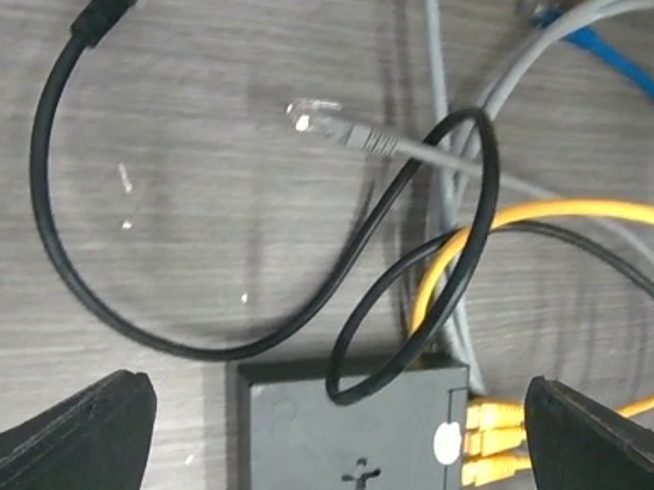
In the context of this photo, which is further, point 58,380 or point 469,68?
point 469,68

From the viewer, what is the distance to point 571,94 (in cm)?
33.8

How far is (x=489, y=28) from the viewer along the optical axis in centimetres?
31.4

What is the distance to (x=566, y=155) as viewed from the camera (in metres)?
0.341

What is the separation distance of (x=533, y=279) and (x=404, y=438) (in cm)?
11.4

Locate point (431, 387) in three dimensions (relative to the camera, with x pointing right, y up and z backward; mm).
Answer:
(46, -62, -287)

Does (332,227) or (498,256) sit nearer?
(332,227)

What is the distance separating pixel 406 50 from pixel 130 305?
6.30 inches

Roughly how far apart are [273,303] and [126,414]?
6.20 inches

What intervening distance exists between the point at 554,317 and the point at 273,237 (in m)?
0.163

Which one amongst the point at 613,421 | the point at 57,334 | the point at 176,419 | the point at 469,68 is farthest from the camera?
the point at 469,68

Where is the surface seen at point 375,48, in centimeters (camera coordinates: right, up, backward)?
(2.1, 8.4, -29.4)

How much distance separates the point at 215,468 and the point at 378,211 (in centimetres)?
13.2

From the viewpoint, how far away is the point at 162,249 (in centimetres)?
26.7

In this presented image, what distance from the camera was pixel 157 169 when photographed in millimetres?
264

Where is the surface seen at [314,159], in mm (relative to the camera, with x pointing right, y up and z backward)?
(-5, 36, -288)

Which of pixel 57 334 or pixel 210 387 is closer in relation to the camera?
pixel 57 334

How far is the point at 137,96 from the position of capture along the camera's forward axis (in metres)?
0.258

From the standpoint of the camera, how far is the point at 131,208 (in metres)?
0.262

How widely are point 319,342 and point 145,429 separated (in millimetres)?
158

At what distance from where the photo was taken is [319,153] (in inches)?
11.37

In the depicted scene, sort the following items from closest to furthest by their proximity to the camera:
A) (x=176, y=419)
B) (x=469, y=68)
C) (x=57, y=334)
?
(x=57, y=334) → (x=176, y=419) → (x=469, y=68)

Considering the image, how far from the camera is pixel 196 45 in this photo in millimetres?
265
